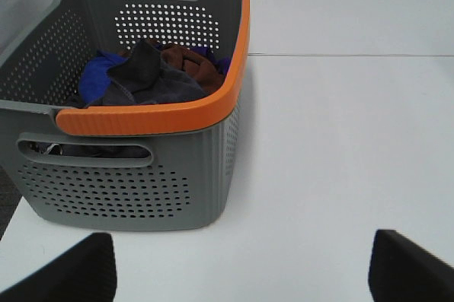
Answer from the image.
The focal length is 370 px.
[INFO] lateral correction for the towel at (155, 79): 11.1 cm left
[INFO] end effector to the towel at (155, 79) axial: 41.3 cm
